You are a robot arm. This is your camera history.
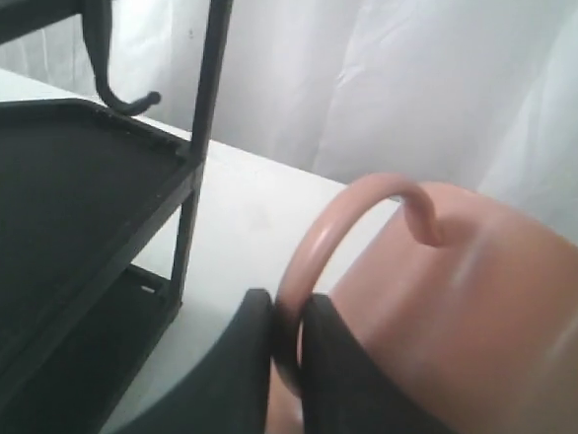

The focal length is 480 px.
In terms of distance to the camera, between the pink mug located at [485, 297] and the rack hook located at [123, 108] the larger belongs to the rack hook.
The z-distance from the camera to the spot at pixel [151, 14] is 25.9 inches.
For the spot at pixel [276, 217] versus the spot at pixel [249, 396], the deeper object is the spot at pixel [276, 217].
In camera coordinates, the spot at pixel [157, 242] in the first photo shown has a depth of 20.3 inches.
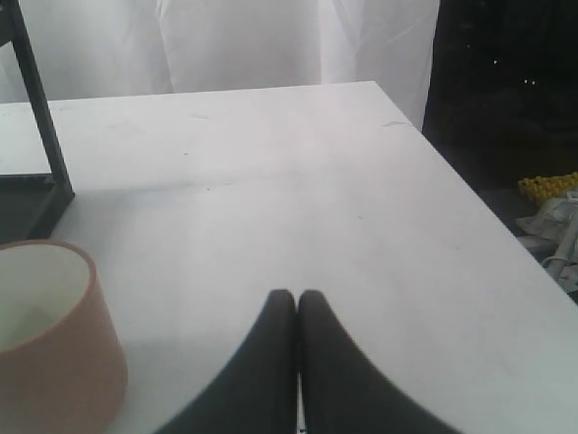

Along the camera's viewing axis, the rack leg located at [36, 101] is 16.7 inches out.
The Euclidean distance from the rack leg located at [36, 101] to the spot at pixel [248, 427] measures 17.3 inches.
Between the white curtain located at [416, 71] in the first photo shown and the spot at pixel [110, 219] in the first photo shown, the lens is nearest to the spot at pixel [110, 219] in the first photo shown.
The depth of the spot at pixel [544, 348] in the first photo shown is 4.7 inches.
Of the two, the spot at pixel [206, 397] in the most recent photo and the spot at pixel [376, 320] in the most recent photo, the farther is the spot at pixel [376, 320] in the most recent photo.
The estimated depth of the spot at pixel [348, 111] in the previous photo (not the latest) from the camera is 27.5 inches.
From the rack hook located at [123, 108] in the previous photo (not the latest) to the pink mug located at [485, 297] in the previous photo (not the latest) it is 6.2 inches.
